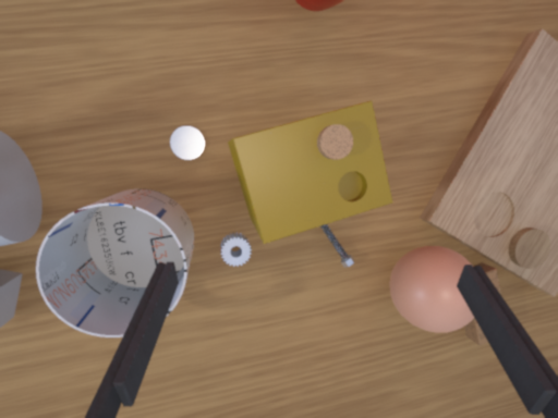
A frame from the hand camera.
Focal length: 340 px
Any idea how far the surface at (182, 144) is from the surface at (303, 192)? about 0.107 metres
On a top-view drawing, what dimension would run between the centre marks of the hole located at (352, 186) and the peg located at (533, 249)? about 0.201 metres
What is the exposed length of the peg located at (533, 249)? about 0.007 metres
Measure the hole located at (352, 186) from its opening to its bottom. about 0.007 metres
